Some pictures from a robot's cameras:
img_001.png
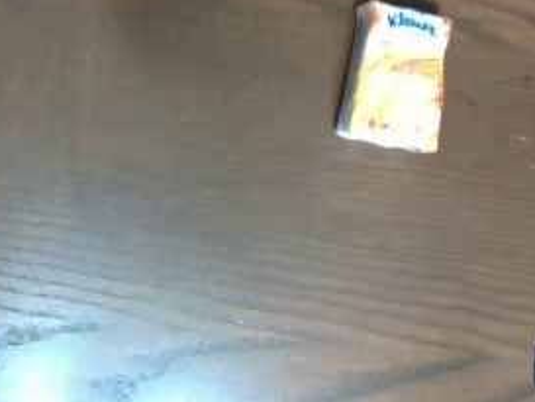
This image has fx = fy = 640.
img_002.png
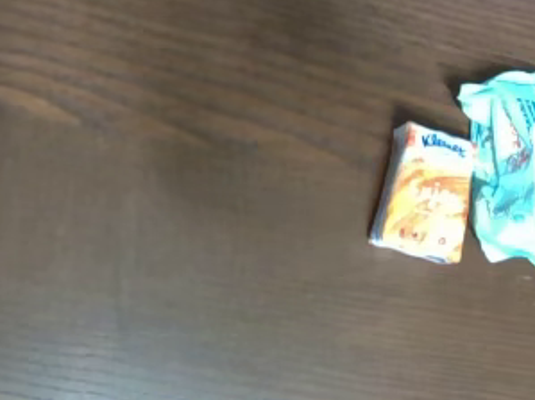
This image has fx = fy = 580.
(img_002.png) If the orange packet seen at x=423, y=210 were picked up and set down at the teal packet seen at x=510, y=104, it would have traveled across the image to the right.
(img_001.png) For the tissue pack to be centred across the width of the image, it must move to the left.
